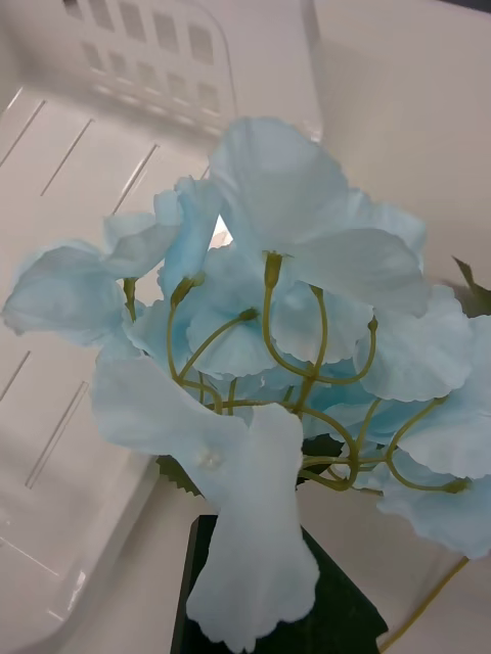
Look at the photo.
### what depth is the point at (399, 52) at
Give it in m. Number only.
0.317

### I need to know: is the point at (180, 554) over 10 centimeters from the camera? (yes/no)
yes

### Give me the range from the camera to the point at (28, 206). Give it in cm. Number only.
30.2

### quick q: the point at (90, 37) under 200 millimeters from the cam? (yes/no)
no

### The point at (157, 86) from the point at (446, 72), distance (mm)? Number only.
223

